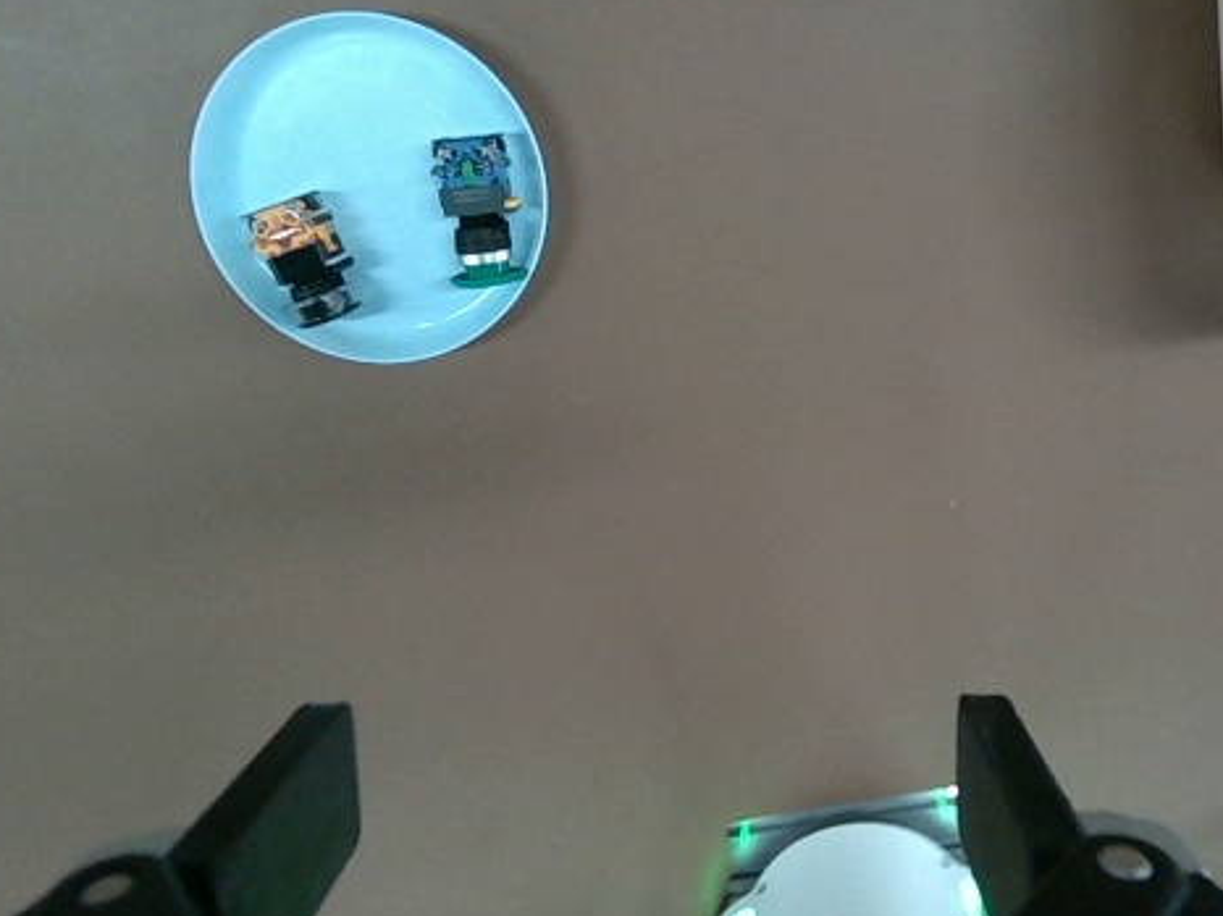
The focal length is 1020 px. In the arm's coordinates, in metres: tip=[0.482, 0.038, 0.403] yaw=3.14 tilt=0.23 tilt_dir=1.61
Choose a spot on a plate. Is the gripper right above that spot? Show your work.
Plate: pixel (366, 114)
Spot straight below the gripper: (698, 214)
Gap right in the image ~ -0.172 m
Gap up in the image ~ 0.059 m
Image right, in the arm's axes = (cos(yaw), sin(yaw)) = (cos(3.14), sin(3.14)) = (-1.000, 0.002)
Image up, in the arm's axes = (-sin(yaw), cos(yaw)) = (-0.002, -1.000)
Move = gap right * image right + gap up * image up = -0.172 * (-1.000, 0.002) + 0.059 * (-0.002, -1.000) = (0.172, -0.059) m
New position = tip + move = (0.482, 0.038) + (0.172, -0.059) = (0.654, -0.021) m
Length of the move = sqrt(0.172**2 + (-0.059)**2) = 0.182 m
Lined up (within 0.02 m)? 0.182 >= 0.02, so no
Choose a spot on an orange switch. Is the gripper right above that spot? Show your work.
Orange switch: pixel (300, 255)
Spot straight below the gripper: (698, 214)
Gap right in the image ~ -0.208 m
Gap up in the image ~ -0.011 m
Image right, in the arm's axes = (cos(yaw), sin(yaw)) = (cos(3.14), sin(3.14)) = (-1.000, 0.002)
Image up, in the arm's axes = (-sin(yaw), cos(yaw)) = (-0.002, -1.000)
Move = gap right * image right + gap up * image up = -0.208 * (-1.000, 0.002) + (-0.011) * (-0.002, -1.000) = (0.208, 0.011) m
New position = tip + move = (0.482, 0.038) + (0.208, 0.011) = (0.690, 0.049) m
Length of the move = sqrt(0.208**2 + 0.011**2) = 0.208 m
Lined up (within 0.02 m)? 0.208 >= 0.02, so no
